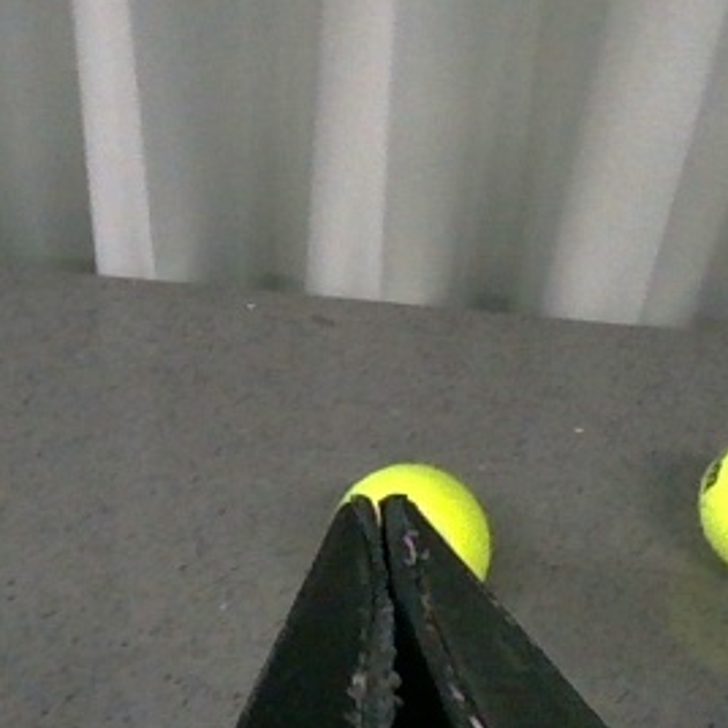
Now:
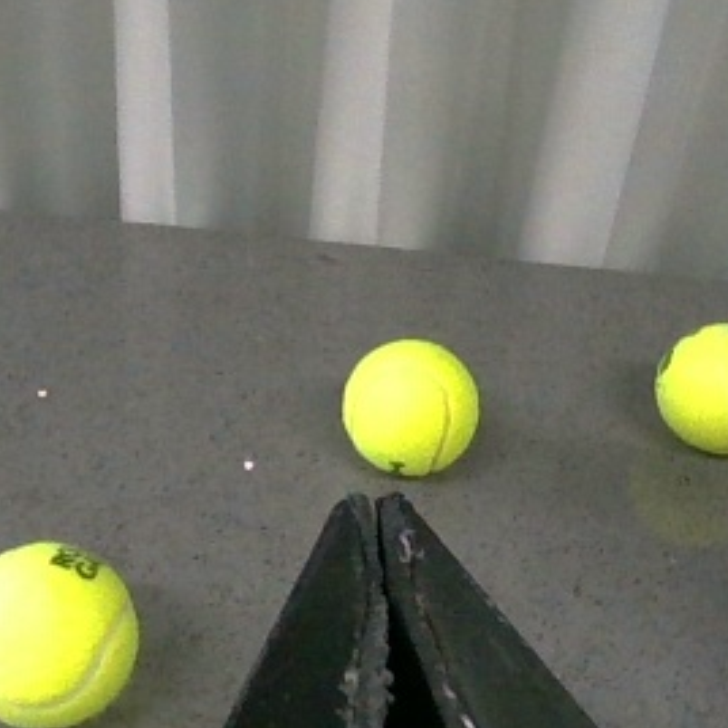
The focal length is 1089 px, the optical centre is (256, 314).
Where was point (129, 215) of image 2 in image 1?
[104, 269]
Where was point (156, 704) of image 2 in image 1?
out of view
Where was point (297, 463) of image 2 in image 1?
[280, 603]
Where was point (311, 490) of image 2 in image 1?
hidden
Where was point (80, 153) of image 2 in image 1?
[48, 197]
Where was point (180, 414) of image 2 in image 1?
[148, 536]
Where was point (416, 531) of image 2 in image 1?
on the gripper
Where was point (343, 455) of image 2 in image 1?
hidden
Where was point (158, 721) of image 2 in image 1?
out of view
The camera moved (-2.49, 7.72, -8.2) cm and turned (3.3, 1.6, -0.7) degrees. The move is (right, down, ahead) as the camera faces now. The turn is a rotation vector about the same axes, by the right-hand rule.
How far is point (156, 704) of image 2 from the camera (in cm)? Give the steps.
Same point in image 1: out of view, so can't triangulate
Estimated depth ≈ 41.1 cm
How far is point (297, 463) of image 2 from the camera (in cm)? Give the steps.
Same point in image 1: (280, 603)
Lens distortion: small
With the camera's turn undone = (280, 603) rotated by (-3.3, -1.6, 0.7) degrees = (246, 671)
Shift in y = 671 − 463 = 208 px
Pixels from centre = 671 − 314 = 357 px
Depth = (focal length × move down − pixels from centre × move ahead) ÷ shift = (1089 × 7.72 − 357 × (-8.2)) ÷ 208 = (8407.08 − (-2927.4)) ÷ 208 = 11334.48 ÷ 208 = 54.5 cm
